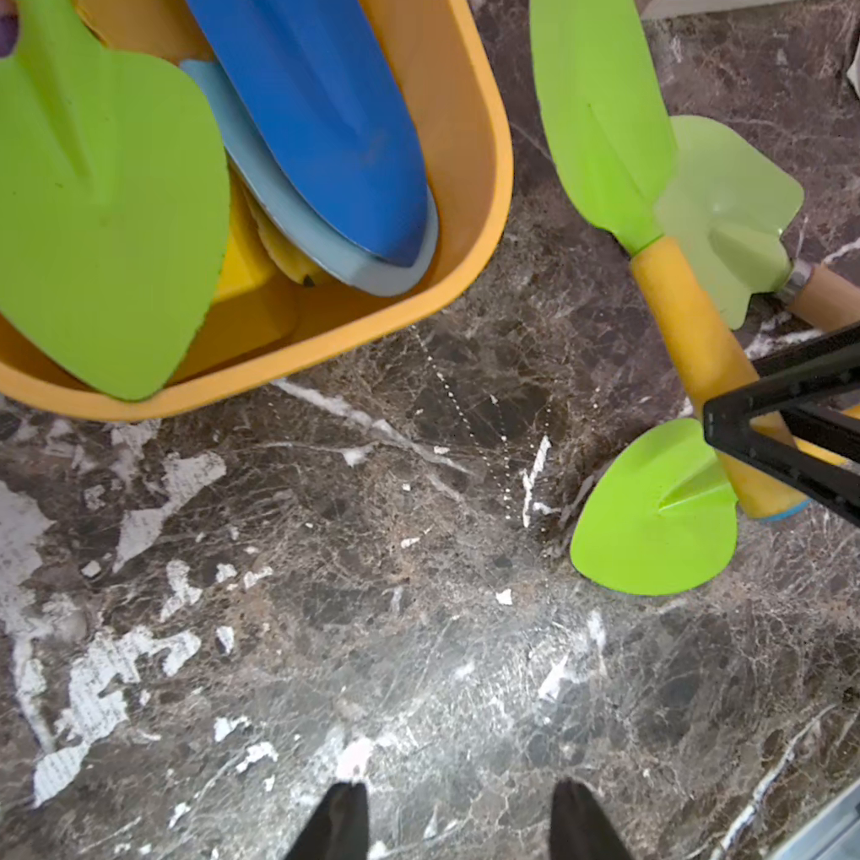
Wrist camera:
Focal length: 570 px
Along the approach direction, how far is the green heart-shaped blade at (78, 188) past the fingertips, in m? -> 0.106 m
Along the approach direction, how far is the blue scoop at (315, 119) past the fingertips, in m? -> 0.149 m
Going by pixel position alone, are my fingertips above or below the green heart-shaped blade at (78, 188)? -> below
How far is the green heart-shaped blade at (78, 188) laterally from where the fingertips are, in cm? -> 10.1 cm to the left
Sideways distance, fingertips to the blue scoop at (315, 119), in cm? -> 4.6 cm to the left
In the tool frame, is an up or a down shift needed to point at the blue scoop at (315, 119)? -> up
